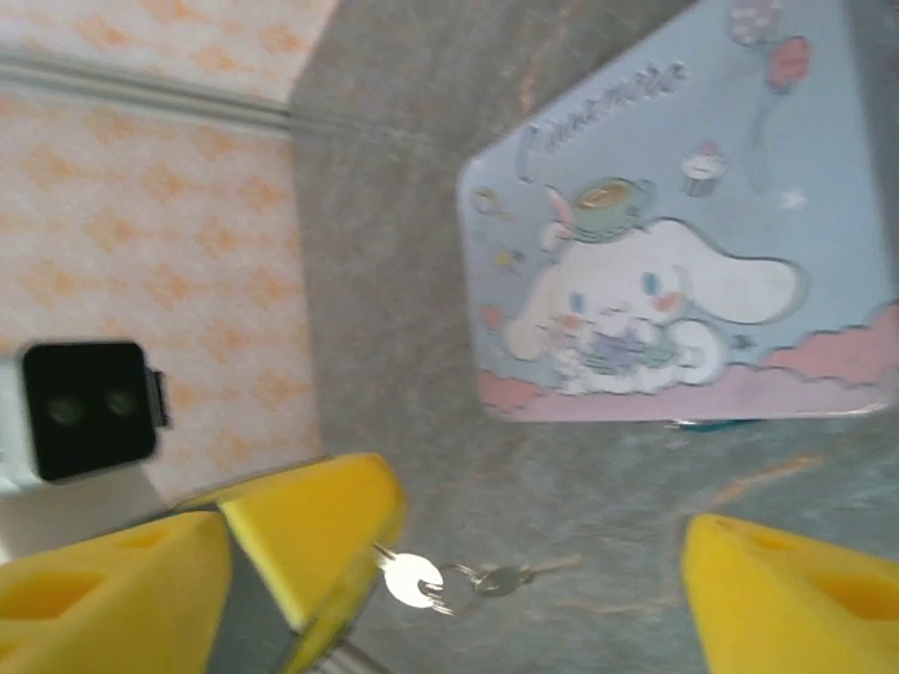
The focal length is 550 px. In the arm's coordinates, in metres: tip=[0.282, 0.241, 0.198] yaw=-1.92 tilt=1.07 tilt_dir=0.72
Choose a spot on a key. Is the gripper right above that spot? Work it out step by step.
Key: at (408, 572)
Where the gripper would land: (790, 455)
Offset right in the picture ≈ -0.056 m
Offset up in the picture ≈ -0.031 m
Picture right, in the arm's axes = (cos(yaw), sin(yaw)) = (cos(-1.92), sin(-1.92)) = (-0.342, -0.940)
Picture up, in the arm's axes = (-sin(yaw), cos(yaw)) = (0.940, -0.342)
Move = offset right · picture right + offset up · picture up = -0.056 · (-0.342, -0.940) + (-0.031) · (0.940, -0.342) = (-0.010, 0.063) m
Goal = tip + move = (0.282, 0.241) + (-0.010, 0.063) = (0.272, 0.304) m
Length of the move = √((-0.010)² + 0.063²) = 0.064 m
Lined up (within 0.02 m)? 0.064 ≥ 0.02, so no
